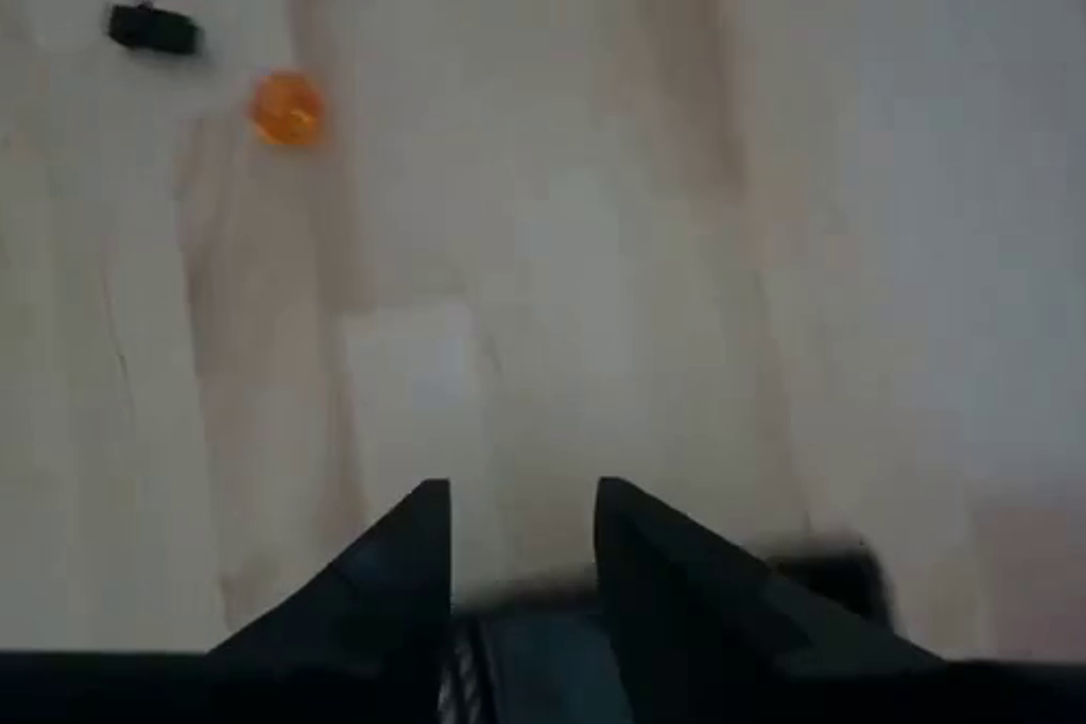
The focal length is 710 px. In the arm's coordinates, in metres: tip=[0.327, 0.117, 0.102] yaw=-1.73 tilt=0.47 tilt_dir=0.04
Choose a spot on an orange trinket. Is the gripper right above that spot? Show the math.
Orange trinket: pixel (287, 108)
Going straight down, the gripper lands at: (520, 482)
Error right in the picture ~ -0.075 m
Error up in the picture ~ 0.123 m
Picture right, in the arm's axes = (cos(yaw), sin(yaw)) = (cos(-1.73), sin(-1.73)) = (-0.159, -0.987)
Picture up, in the arm's axes = (-sin(yaw), cos(yaw)) = (0.987, -0.159)
Move = error right * picture right + error up * picture up = -0.075 * (-0.159, -0.987) + 0.123 * (0.987, -0.159) = (0.133, 0.054) m
Goal = tip + move = (0.327, 0.117) + (0.133, 0.054) = (0.460, 0.171) m
Length of the move = sqrt(0.133**2 + 0.054**2) = 0.144 m
Lined up (within 0.02 m)? 0.144 >= 0.02, so no
